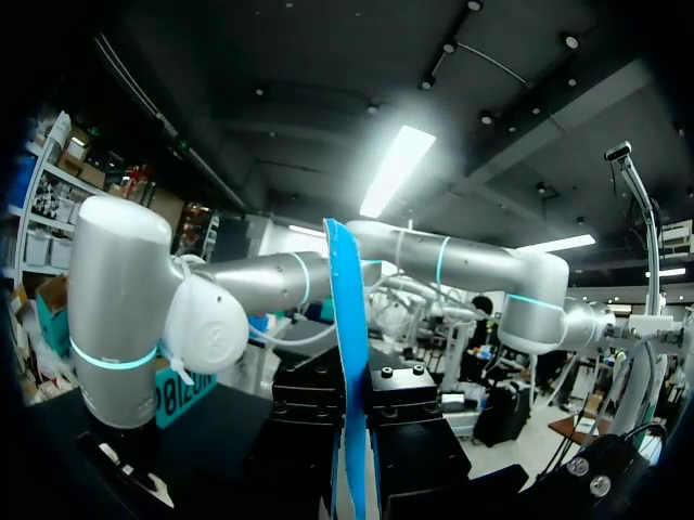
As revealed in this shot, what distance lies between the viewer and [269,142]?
2.672 m

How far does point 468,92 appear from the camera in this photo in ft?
4.211

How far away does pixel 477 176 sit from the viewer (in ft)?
6.468

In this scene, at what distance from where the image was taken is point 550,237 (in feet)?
9.133

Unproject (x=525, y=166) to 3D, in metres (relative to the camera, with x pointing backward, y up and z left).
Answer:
(-1.833, 1.114, -1.906)

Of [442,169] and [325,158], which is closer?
[442,169]

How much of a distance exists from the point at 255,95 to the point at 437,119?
1.910 metres

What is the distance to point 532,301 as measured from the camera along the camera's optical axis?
29.6cm

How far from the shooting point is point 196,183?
336.1cm

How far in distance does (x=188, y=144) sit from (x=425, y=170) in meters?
3.201

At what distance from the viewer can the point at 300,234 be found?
178.27 inches

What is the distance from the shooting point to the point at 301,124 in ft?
7.069

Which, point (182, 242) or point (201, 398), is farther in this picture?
point (182, 242)

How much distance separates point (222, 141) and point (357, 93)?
6.785 ft

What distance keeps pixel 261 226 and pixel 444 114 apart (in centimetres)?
382.2

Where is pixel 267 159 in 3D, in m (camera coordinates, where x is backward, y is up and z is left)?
(-3.123, 1.665, 1.344)

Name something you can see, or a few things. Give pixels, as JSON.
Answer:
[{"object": "insole", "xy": [347, 359]}]

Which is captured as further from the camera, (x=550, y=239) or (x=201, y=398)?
(x=550, y=239)
